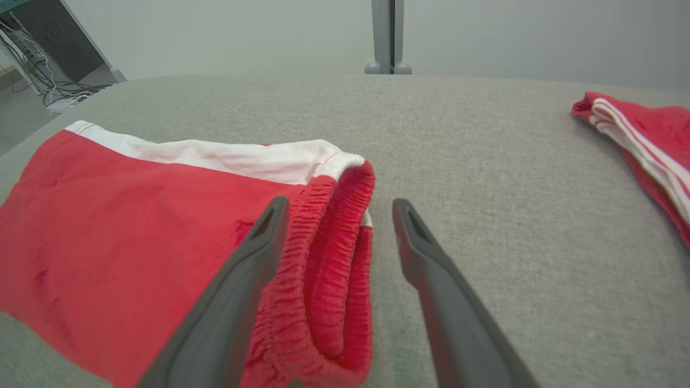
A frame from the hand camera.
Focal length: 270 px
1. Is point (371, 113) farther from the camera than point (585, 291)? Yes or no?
Yes.
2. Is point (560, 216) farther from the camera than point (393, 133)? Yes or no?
No.
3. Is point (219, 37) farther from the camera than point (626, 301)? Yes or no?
Yes.
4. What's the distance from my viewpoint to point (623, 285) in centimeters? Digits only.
13.0
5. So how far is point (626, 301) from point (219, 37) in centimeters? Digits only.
90.5
